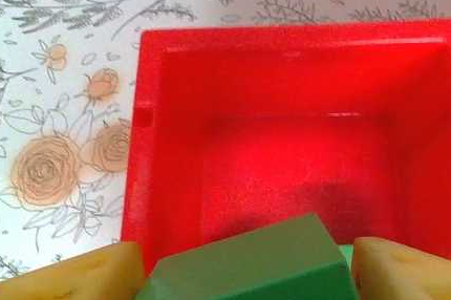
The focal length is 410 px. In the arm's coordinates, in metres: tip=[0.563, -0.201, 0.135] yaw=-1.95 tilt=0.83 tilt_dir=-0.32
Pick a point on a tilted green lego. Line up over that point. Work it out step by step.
Tilted green lego: at (248, 293)
Going straight down, the gripper lands at: (248, 260)
Error right in the picture ≈ 0.001 m
Error up in the picture ≈ -0.006 m
Picture right, in the arm's axes = (cos(yaw), sin(yaw)) = (cos(-1.95), sin(-1.95)) = (-0.370, -0.929)
Picture up, in the arm's axes = (-sin(yaw), cos(yaw)) = (0.929, -0.370)
Move = error right × picture right + error up × picture up = 0.001 × (-0.370, -0.929) + (-0.006) × (0.929, -0.370) = (-0.006, 0.001) m
New position = tip + move = (0.563, -0.201) + (-0.006, 0.001) = (0.557, -0.200) m
Distance to move = √((-0.006)² + 0.001²) = 0.006 m
Already lined up (within 0.02 m)? 0.006 < 0.02, so yes
